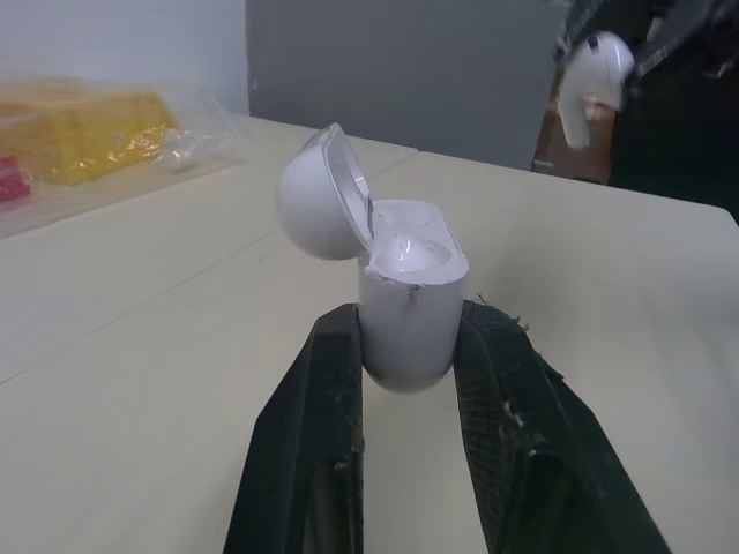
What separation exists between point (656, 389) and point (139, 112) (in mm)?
546

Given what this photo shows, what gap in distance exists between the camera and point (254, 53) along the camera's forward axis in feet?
2.753

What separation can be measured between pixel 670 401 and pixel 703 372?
0.043 m

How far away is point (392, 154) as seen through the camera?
2.015ft

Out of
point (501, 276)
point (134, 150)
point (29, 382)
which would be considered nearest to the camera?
point (29, 382)

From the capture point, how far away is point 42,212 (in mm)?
374

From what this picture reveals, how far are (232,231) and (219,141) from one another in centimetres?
22.6

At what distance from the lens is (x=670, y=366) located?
255 millimetres

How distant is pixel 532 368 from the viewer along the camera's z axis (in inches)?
2.72

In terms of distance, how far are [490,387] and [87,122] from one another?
1.696 ft

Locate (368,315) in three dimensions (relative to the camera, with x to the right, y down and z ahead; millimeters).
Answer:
(0, 7, 83)

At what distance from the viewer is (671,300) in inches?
12.70

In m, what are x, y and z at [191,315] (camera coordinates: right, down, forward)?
(-0.103, 0.023, 0.267)

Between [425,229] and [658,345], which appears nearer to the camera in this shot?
[425,229]

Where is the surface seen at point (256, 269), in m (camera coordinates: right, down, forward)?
(-0.077, -0.005, 0.320)

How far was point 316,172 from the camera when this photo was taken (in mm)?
78

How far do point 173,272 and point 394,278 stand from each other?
26.6 cm

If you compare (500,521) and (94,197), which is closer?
(500,521)

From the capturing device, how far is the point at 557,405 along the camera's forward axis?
6.4 cm

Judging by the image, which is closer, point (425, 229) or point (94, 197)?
point (425, 229)

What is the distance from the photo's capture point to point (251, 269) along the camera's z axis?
319mm

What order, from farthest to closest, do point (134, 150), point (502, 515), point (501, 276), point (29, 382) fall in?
point (134, 150), point (501, 276), point (29, 382), point (502, 515)
